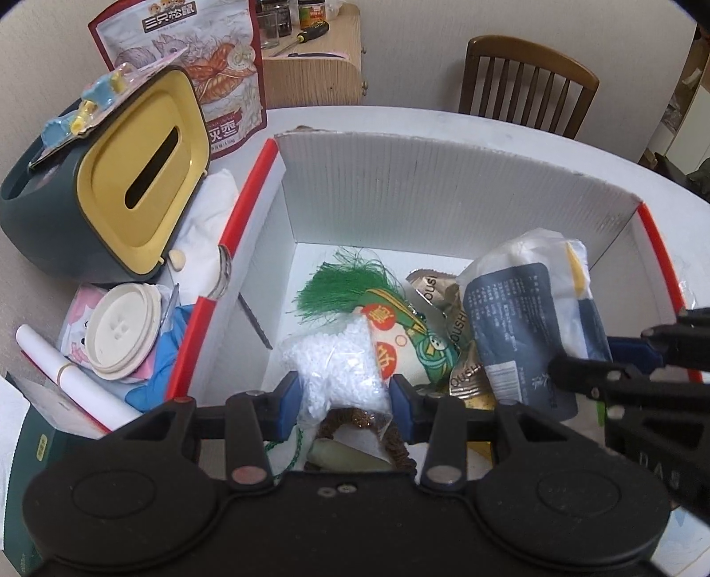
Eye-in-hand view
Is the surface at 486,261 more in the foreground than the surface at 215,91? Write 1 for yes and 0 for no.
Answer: 1
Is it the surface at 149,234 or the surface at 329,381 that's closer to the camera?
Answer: The surface at 329,381, I think.
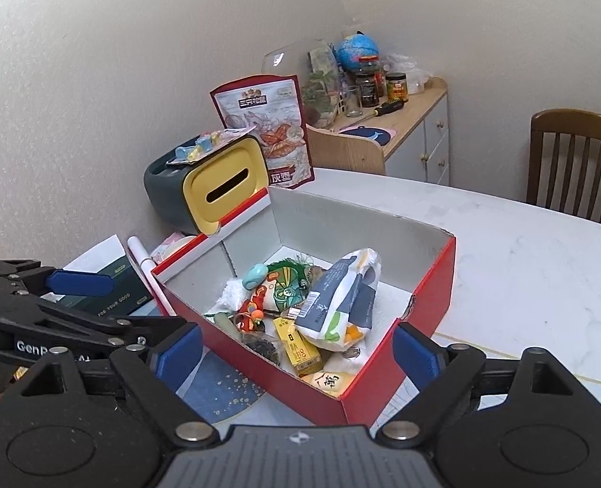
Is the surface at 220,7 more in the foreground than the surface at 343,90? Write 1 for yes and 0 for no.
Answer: 1
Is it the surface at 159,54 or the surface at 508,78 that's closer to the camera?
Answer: The surface at 159,54, I think.
